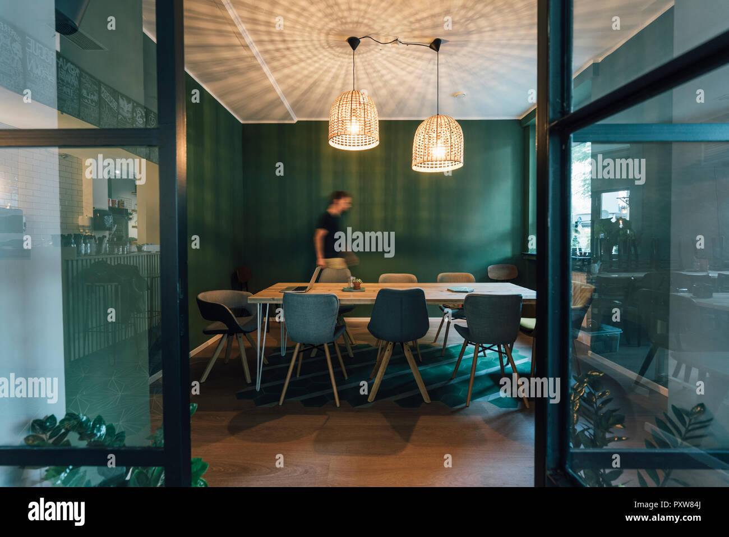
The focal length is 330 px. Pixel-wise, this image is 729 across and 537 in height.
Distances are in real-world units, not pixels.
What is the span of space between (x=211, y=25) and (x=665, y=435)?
4624 mm

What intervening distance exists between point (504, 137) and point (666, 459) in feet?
19.7

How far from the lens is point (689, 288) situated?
4.61 feet

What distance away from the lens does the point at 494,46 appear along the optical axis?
3.97 m

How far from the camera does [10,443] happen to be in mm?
1282

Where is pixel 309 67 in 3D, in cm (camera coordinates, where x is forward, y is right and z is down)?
(441, -73, -265)

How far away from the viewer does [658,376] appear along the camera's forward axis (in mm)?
1438

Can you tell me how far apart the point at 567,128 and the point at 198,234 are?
4.49 m

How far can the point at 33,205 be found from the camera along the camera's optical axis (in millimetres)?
1324

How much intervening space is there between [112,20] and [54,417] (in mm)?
1574

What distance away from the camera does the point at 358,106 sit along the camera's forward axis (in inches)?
149

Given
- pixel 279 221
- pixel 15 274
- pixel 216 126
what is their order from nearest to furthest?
pixel 15 274, pixel 216 126, pixel 279 221

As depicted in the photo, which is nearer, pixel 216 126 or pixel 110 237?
pixel 110 237

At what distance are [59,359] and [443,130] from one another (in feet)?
13.4

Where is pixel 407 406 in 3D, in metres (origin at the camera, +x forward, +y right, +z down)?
(2.89, 0.37, 1.19)

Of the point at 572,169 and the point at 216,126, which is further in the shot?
the point at 216,126

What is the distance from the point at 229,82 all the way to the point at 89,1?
383 centimetres

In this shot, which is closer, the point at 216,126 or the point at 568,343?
the point at 568,343

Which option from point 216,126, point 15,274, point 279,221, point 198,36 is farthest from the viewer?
point 279,221

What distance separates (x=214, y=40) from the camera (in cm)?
368

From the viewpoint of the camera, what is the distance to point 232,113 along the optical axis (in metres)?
5.72

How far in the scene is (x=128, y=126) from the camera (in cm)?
126

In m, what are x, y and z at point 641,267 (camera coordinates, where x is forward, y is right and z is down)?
(1.41, 1.16, 0.00)
